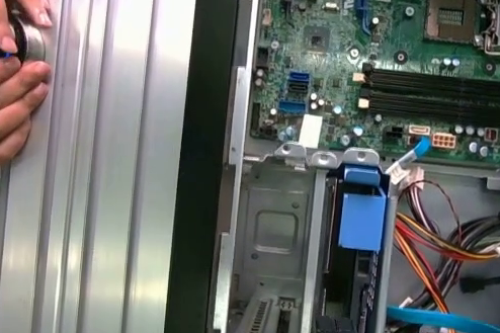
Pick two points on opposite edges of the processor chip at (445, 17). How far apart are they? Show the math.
True size ≈ 4.0 cm
Edges: (427, 15), (474, 20)
Apparent size = √((474 − 427)² + (20 − 15)²) = 47 px
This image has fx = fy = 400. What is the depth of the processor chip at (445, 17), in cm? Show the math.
Depth = focal length × true size ÷ apparent size = 400 × 4.0 ÷ 47 = 34.0 cm
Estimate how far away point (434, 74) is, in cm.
33.2
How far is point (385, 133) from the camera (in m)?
0.325
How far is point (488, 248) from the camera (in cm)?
32.1
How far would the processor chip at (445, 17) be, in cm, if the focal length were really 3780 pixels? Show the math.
Depth = focal length × true size ÷ apparent size = 3780 × 4.0 ÷ 47 = 321.7 cm
